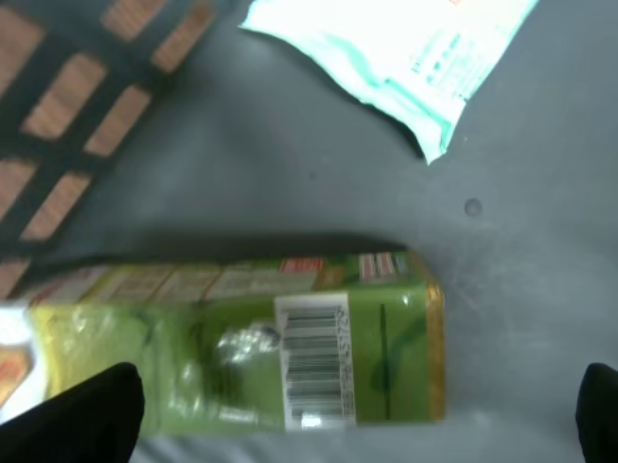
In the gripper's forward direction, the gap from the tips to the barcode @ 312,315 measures 0.8 inches.
